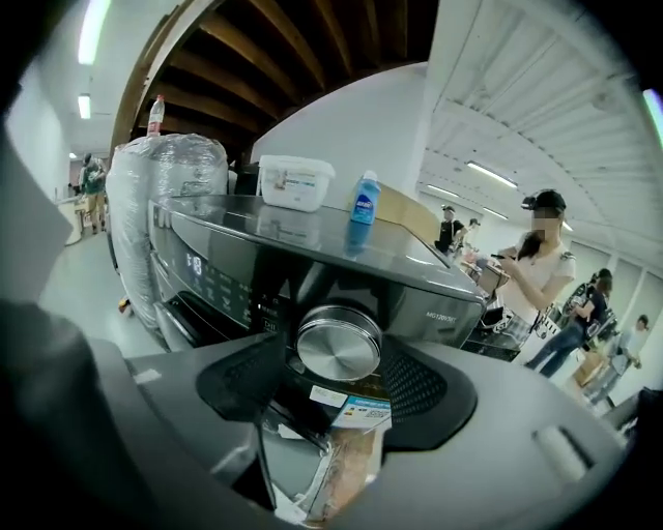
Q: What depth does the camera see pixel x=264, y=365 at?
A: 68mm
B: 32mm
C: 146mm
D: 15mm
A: A
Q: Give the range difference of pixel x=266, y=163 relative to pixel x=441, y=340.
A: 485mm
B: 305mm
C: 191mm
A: C
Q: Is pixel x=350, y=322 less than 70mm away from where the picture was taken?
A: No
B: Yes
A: A
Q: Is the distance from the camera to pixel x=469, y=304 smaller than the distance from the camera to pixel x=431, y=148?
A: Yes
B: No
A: A
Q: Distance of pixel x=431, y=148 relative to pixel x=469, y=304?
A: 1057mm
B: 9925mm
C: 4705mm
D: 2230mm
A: C
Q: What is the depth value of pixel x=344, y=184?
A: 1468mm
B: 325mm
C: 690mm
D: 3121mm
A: A
